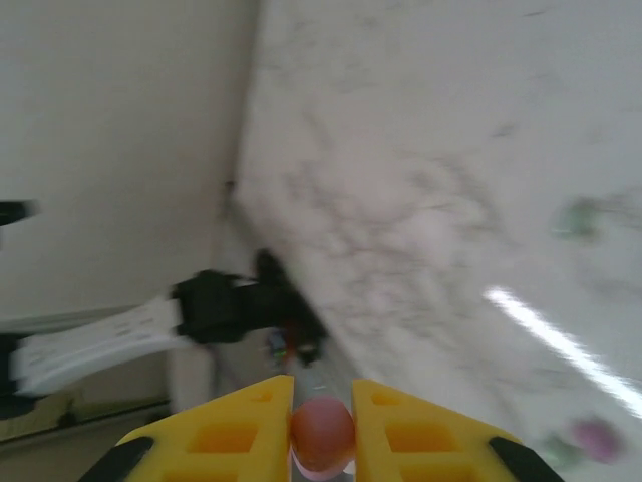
Say the depth of the pink earbud located at (324,435). I need it in cm.

8.4 centimetres

Depth reading at the surface at (105,254)? I need it in cm.

71.9 centimetres

how far is it the pink earbud located at (324,435) to the surface at (65,251)
I need it in cm.

74.2 centimetres

Depth check: which is nearer the camera, the surface at (283,271) or the surface at (65,251)?

the surface at (283,271)

please estimate depth for the surface at (86,188)
I need it in cm.

64.2 centimetres

Could you estimate how far the surface at (437,77) is from the camera? I need it in cm.

31.5 centimetres

